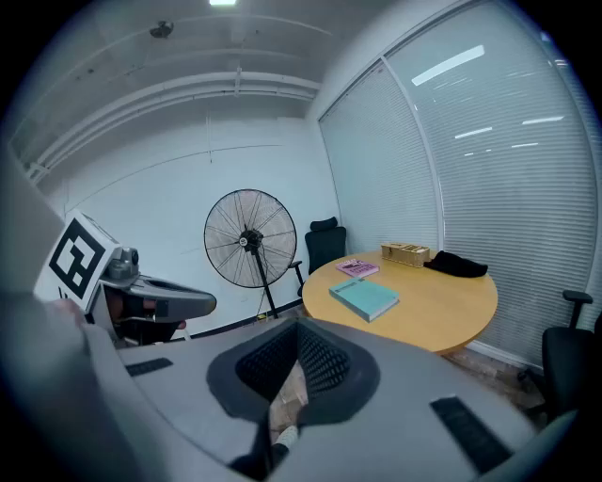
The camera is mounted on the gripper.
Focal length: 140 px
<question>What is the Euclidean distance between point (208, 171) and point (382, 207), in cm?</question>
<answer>183.7 cm or so.</answer>
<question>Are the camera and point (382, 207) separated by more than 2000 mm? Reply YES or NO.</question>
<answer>NO</answer>
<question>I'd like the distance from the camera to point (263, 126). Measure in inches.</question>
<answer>58.5 in or so.</answer>
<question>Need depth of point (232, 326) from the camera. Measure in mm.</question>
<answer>Close to 1544 mm.</answer>
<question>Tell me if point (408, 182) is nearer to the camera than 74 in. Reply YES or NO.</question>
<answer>YES</answer>
